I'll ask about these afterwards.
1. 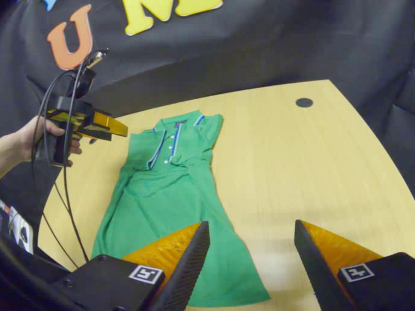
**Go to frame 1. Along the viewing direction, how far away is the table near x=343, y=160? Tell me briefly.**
About 0.328 metres from the camera.

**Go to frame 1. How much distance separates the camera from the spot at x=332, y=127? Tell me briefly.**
About 0.404 metres from the camera.

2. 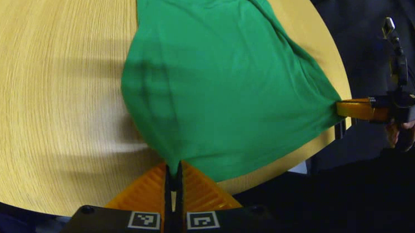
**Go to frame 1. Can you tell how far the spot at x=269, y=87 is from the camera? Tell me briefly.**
0.637 metres from the camera.

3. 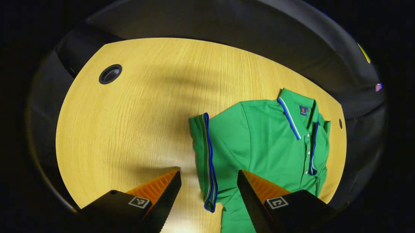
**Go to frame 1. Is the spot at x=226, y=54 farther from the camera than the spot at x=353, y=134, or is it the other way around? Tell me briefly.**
The spot at x=226, y=54.

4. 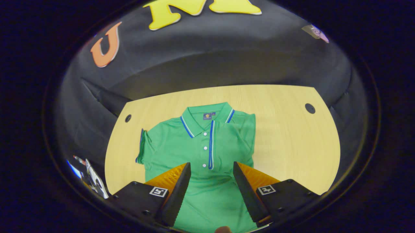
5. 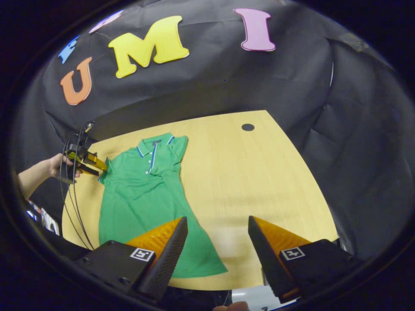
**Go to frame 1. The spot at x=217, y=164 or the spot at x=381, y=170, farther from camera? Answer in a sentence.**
The spot at x=217, y=164 is the more distant one.

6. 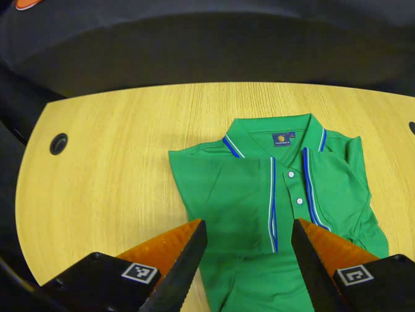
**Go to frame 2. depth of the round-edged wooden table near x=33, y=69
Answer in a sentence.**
It's roughly 0.125 metres from the lens.

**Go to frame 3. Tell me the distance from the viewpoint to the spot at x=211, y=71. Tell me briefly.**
Depth: 0.189 metres.

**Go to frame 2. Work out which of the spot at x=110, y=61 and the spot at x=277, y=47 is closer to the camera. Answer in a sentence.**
The spot at x=110, y=61 is nearer.

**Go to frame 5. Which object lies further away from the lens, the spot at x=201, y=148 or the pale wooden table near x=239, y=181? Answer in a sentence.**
The more distant is the spot at x=201, y=148.

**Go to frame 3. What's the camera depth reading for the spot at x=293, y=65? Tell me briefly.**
0.238 metres.

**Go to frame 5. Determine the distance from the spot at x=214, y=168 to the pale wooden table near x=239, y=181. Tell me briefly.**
0.093 metres

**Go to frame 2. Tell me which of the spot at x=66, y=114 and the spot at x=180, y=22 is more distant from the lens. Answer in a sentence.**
The spot at x=180, y=22 is the farther one.

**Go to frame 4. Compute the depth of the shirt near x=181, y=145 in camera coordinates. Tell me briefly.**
About 0.300 metres.

